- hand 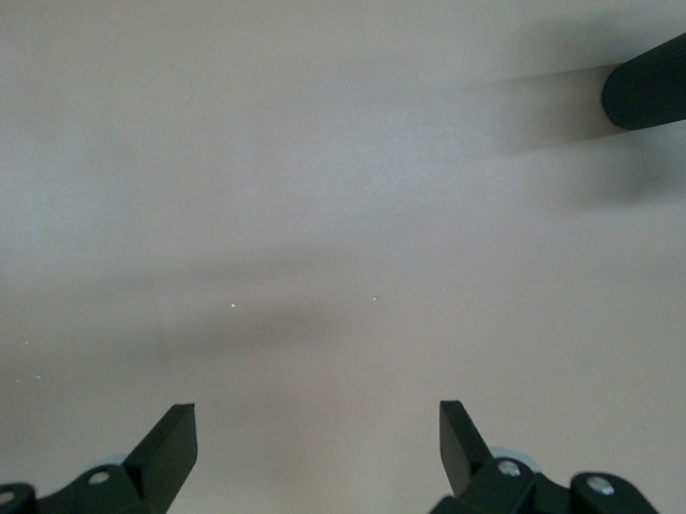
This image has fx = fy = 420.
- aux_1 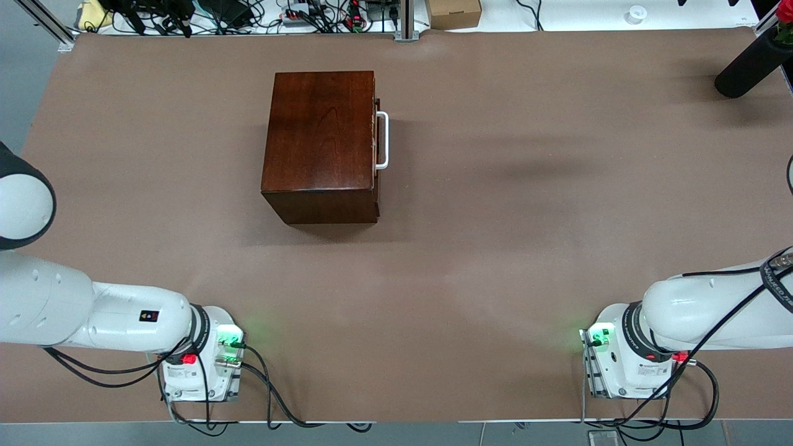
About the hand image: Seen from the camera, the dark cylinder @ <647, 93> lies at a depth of 49.3 cm.
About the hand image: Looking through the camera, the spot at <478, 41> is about 56.9 cm away.
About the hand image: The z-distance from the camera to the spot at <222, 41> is 56.4 cm.
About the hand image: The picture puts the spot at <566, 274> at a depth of 61.3 cm.
